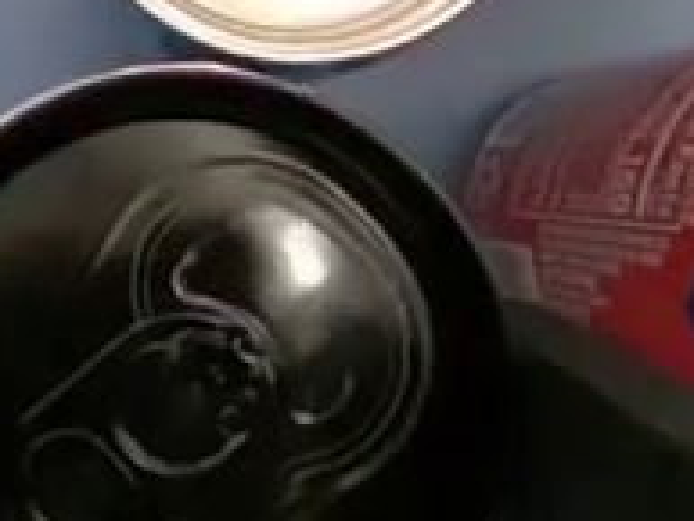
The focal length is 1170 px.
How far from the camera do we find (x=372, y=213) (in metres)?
0.100

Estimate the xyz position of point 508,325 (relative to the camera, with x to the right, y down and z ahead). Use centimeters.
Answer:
(1.3, 0.5, 10.6)

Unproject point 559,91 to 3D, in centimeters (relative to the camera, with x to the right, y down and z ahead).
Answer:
(3.9, -3.2, 23.1)

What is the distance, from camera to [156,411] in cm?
9.6

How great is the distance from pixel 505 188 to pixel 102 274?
133 mm

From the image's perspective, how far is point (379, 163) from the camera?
100mm

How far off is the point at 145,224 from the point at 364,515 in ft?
0.100

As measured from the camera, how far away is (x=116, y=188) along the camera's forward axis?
0.096 m

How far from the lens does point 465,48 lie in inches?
10.08

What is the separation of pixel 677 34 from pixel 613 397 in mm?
187

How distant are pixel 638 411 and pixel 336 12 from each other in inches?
1.91

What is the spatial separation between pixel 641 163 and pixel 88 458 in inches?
3.84

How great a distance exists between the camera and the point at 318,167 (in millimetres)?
99

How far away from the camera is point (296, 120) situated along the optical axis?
99mm

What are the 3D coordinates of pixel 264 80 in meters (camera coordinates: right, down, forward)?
(-0.007, -0.015, 0.096)

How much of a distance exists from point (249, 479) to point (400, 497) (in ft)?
0.043

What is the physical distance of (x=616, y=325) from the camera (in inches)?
6.51

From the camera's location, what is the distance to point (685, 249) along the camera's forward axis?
15.2cm
